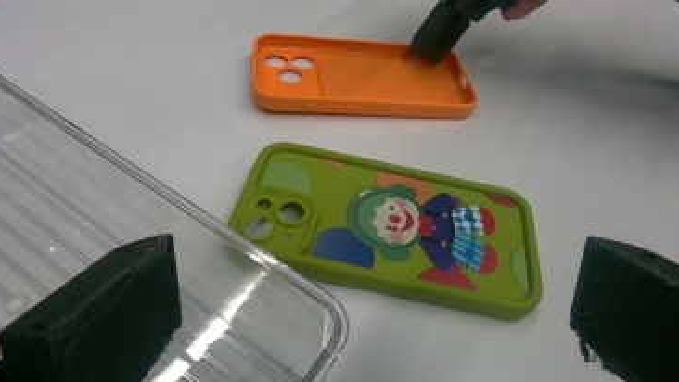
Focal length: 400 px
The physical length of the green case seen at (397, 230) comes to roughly 0.149m.
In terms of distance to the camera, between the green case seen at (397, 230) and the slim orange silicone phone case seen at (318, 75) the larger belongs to the slim orange silicone phone case.
